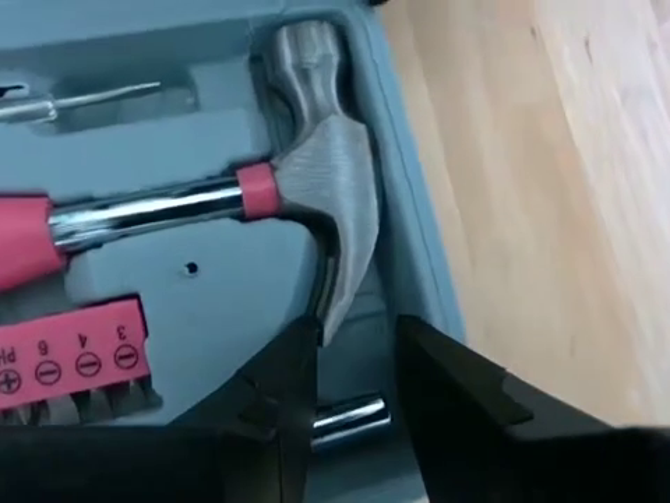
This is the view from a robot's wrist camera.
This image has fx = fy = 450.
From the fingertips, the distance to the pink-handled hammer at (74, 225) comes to 68 millimeters.
